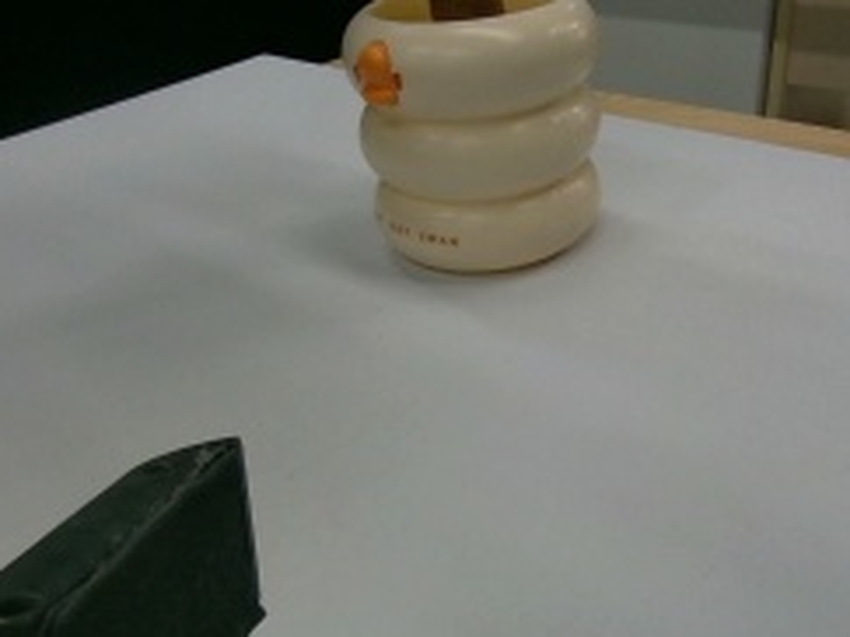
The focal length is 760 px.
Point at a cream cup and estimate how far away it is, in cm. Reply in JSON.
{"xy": [484, 134], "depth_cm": 28.9}
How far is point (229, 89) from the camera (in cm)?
58.6
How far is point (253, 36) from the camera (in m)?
1.06
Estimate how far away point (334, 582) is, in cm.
20.5
